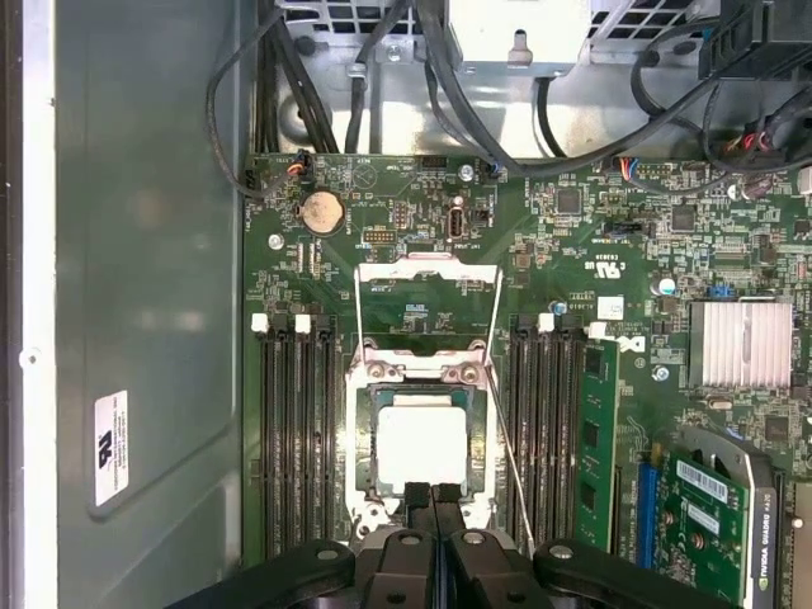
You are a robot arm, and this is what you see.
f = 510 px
The physical width of the finned heatsink comes out to 2 inches.
By my estimate, the green motherboard is 10 inches from the camera.
In camera coordinates, the cpu cover has a depth of 10 inches.
Of the green expansion card and the finned heatsink, the shallower in depth is the green expansion card.
